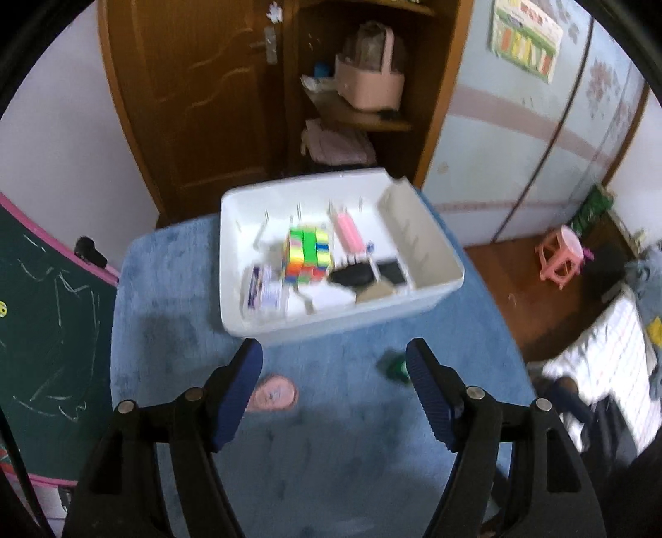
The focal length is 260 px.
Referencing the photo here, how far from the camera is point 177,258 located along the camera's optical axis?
0.39m

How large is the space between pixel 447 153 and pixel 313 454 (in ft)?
2.94

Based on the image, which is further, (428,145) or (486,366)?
(428,145)

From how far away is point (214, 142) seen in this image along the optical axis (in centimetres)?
105.0

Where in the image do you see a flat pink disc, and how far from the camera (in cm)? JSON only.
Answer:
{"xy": [273, 393], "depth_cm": 27.5}

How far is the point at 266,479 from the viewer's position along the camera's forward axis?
0.23m

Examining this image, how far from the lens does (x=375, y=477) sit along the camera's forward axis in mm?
234

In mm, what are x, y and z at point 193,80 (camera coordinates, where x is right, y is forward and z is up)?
(-611, 744, 866)

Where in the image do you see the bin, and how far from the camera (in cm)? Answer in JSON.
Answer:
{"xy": [331, 327], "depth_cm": 31.3}

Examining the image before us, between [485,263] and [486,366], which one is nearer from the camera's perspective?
[486,366]

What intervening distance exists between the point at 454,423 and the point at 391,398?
0.844ft

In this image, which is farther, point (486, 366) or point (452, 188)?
point (452, 188)

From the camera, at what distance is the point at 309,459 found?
0.806 ft

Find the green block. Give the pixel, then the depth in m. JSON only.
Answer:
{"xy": [395, 368], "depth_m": 0.315}

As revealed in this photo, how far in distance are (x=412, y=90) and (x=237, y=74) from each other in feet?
2.48

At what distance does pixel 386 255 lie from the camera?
0.41 meters

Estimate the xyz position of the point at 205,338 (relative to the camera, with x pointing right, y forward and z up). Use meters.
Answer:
(-0.180, 0.320, -0.087)

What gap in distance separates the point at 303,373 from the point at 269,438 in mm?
98

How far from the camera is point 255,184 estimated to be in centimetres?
134.8

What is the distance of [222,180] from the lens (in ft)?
4.10
